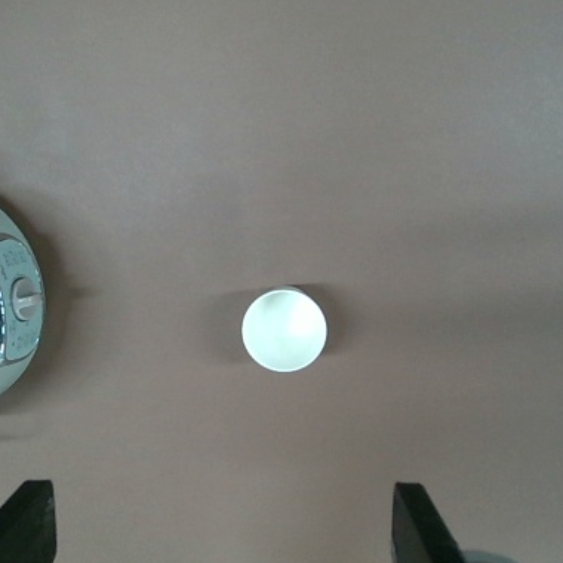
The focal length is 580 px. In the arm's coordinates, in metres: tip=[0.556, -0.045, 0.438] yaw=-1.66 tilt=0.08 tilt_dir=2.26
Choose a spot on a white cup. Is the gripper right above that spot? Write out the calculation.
White cup: pixel (282, 326)
Going straight down, the gripper lands at: (274, 299)
Gap right in the picture ≈ 0.007 m
Gap up in the picture ≈ -0.026 m
Picture right, in the arm's axes = (cos(yaw), sin(yaw)) = (cos(-1.66), sin(-1.66)) = (-0.089, -0.996)
Picture up, in the arm's axes = (-sin(yaw), cos(yaw)) = (0.996, -0.089)
Move = gap right · picture right + gap up · picture up = 0.007 · (-0.089, -0.996) + (-0.026) · (0.996, -0.089) = (-0.027, -0.005) m
Target = tip + move = (0.556, -0.045) + (-0.027, -0.005) = (0.529, -0.050) m
Distance to move = √((-0.027)² + (-0.005)²) = 0.027 m
Lined up (within 0.02 m)? 0.027 ≥ 0.02, so no
